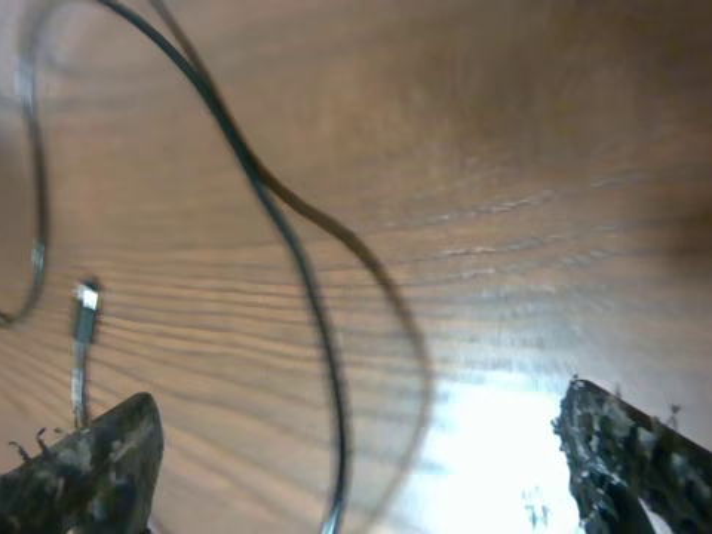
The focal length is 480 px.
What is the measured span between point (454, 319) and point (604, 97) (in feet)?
0.25

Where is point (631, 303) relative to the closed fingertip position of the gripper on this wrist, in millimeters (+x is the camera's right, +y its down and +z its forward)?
(75, -25, 34)

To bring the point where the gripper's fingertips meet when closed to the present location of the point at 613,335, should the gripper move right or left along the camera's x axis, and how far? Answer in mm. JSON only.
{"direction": "right", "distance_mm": 72}

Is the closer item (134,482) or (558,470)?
(134,482)

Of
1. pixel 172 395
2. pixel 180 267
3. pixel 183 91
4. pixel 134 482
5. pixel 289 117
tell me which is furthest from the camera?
pixel 172 395

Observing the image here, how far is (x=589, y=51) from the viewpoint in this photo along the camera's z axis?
0.409 feet

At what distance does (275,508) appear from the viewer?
0.732 feet

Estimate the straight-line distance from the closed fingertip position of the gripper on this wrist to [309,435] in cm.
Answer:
11.5

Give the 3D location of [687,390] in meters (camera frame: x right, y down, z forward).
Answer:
(0.086, 0.032, 0.125)

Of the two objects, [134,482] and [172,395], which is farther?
[172,395]

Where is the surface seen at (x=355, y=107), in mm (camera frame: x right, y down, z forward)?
(0, -55, 165)

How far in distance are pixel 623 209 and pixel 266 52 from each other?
0.445 feet

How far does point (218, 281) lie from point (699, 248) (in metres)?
0.18

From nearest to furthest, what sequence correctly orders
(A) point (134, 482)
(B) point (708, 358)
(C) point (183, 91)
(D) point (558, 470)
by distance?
(A) point (134, 482) → (B) point (708, 358) → (D) point (558, 470) → (C) point (183, 91)

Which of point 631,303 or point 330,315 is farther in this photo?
point 330,315

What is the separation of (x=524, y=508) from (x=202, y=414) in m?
0.16

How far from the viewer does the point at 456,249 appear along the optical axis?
6.05 inches

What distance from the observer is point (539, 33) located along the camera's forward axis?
13.0cm

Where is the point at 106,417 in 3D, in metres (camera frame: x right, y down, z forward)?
(-0.044, 0.027, 0.084)

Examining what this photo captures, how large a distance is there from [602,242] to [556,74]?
0.154ft

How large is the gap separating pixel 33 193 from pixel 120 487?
0.29 metres

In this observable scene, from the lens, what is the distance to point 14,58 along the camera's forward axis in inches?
11.36

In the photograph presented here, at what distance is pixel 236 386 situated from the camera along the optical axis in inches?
8.82

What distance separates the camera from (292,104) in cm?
17.9

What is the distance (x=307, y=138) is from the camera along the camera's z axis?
0.584 ft

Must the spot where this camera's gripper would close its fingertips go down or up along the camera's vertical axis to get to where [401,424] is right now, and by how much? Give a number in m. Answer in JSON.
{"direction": "down", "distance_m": 0.023}

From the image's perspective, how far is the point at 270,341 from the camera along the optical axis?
0.21 meters
